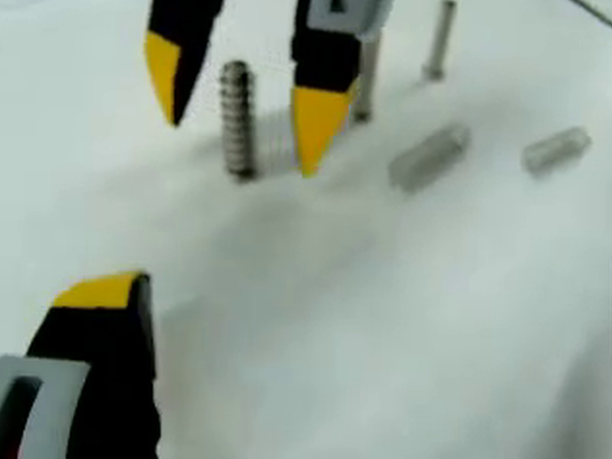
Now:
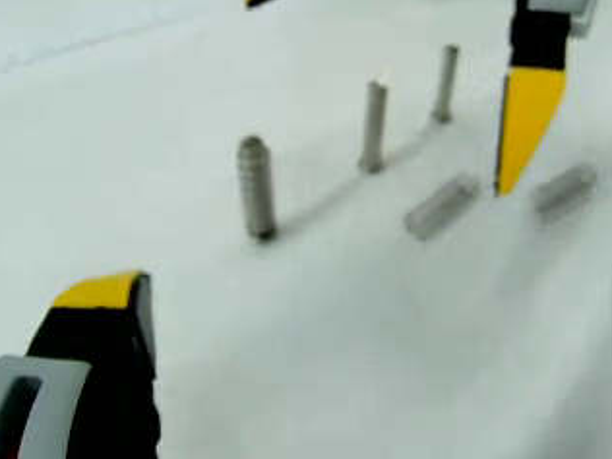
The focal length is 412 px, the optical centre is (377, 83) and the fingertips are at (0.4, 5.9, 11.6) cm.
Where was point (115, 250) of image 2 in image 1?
[93, 196]
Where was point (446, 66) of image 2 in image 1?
[442, 22]
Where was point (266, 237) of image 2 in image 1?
[246, 174]
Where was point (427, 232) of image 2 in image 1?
[415, 184]
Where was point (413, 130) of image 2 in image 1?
[405, 83]
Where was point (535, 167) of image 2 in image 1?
[524, 129]
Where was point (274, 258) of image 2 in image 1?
[255, 197]
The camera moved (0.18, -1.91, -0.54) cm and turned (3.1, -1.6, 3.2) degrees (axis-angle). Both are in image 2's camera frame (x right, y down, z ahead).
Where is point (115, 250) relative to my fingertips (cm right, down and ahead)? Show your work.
In image 1: (93, 196)
Lens distortion: too large to triangulate
Estimated depth ≈ 16.6 cm
Right of the camera ≈ -13.3 cm
Down from the camera ≈ 8.5 cm
From the fingertips = (right, down, depth) − fingertips = (-13.3, 8.5, 16.6) − (0.4, 5.9, 11.6) = (-13.7, 2.6, 5.0) cm
Between the fingers? no
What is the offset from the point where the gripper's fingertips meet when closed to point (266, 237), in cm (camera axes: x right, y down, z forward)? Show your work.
In image 1: (246, 174)
Lens distortion: too large to triangulate
Estimated depth ≈ 19.2 cm
Right of the camera ≈ -5.6 cm
Down from the camera ≈ 7.7 cm
From the fingertips = (right, down, depth) − fingertips = (-5.6, 7.7, 19.2) − (0.4, 5.9, 11.6) = (-6.0, 1.8, 7.6) cm
Between the fingers? no
